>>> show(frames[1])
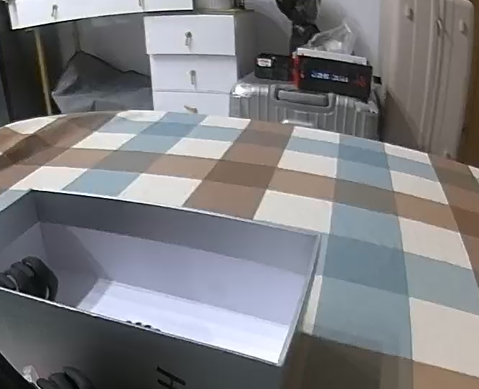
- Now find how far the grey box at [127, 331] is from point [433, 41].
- around 148.6 cm
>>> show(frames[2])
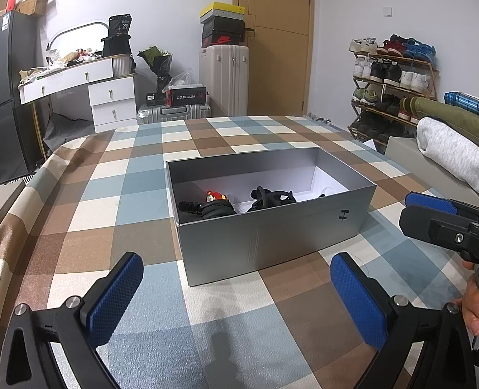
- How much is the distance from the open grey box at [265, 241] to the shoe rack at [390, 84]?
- around 146.3 cm
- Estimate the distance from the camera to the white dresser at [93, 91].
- around 113.0 cm
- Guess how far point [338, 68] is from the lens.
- around 169.3 cm
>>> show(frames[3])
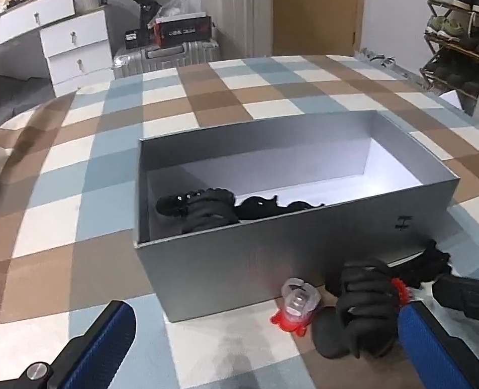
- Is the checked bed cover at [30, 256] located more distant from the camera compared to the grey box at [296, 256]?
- yes
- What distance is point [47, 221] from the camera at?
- around 23.0 cm
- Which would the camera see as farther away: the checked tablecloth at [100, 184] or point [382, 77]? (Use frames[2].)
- point [382, 77]
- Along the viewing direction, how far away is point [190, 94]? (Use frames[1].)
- around 168.0 cm
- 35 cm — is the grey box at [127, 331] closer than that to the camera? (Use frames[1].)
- yes
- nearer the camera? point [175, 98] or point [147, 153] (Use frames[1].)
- point [147, 153]
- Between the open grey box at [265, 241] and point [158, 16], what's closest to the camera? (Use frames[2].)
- the open grey box at [265, 241]
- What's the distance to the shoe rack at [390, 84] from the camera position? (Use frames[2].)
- around 102.0 cm
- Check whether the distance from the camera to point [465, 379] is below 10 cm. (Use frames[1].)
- no
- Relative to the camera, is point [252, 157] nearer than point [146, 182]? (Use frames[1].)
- no
